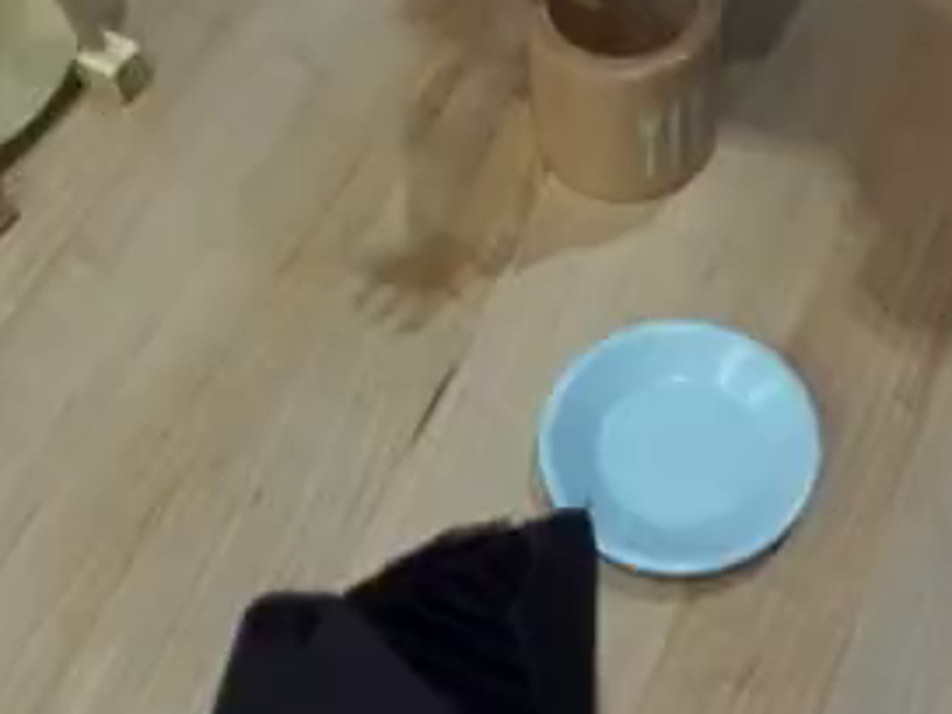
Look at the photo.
- how wide the blue plate located at (684, 418) is, in mm?
- 78 mm.
- Now find how far the wooden cup located at (596, 138) is from the blue plate located at (684, 418). [mm]
- 90 mm.
